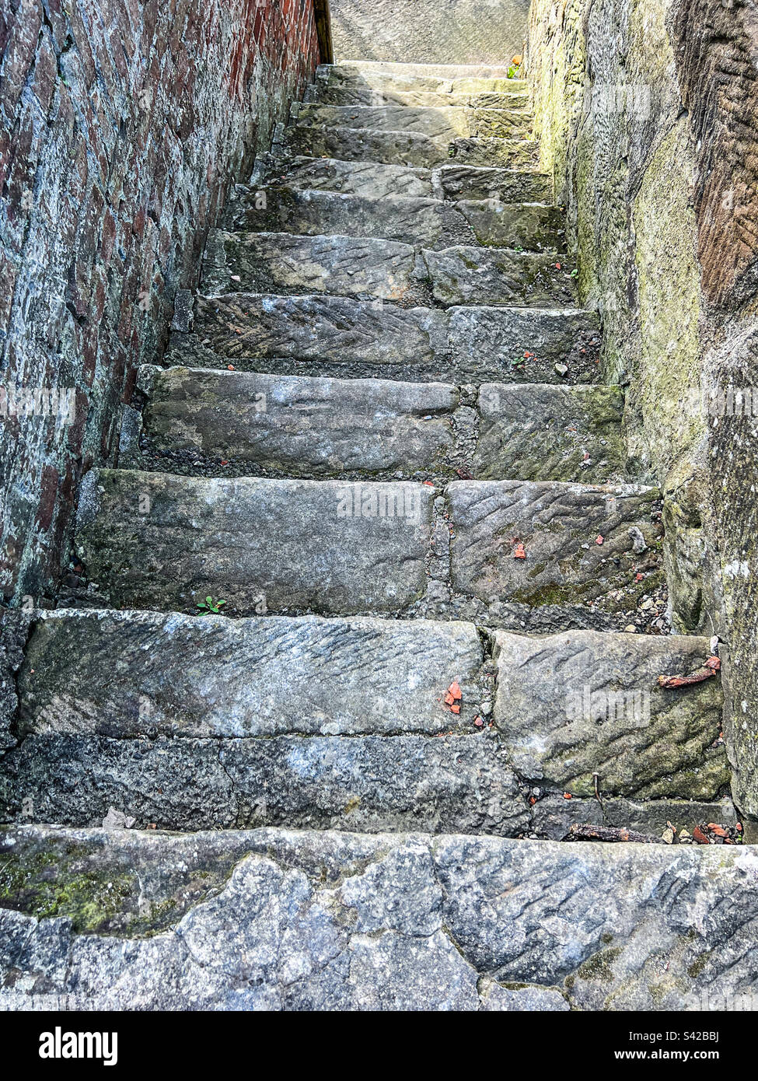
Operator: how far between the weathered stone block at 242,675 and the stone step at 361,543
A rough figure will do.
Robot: 0.3 m
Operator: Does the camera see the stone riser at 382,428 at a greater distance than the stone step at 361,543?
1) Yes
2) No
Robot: 1
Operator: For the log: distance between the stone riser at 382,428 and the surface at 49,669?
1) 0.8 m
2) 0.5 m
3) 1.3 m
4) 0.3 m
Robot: 1
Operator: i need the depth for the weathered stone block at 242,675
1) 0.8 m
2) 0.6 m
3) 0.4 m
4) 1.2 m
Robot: 4
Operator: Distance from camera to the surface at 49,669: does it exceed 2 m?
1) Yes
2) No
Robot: 2
